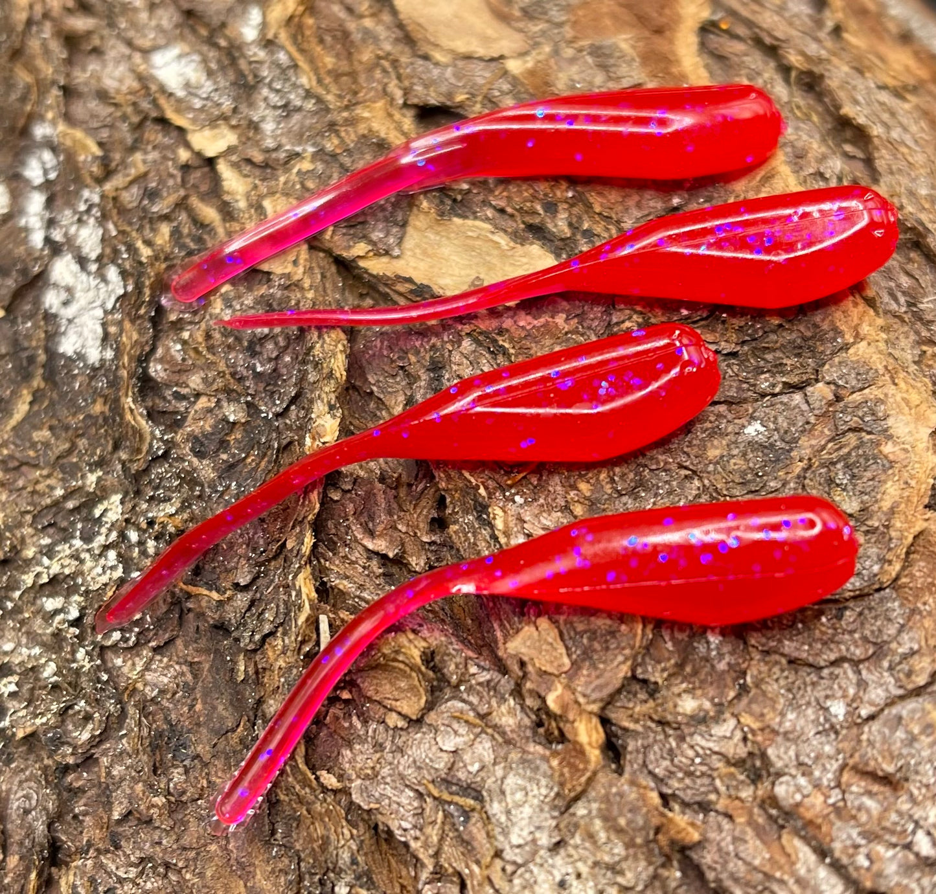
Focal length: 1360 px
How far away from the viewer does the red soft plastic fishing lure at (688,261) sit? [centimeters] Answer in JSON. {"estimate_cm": 9.0}
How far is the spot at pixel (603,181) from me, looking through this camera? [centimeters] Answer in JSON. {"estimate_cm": 9.7}
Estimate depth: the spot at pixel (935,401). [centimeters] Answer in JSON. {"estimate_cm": 8.7}
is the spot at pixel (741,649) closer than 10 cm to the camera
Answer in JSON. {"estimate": true}
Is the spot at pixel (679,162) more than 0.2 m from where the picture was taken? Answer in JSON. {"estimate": false}
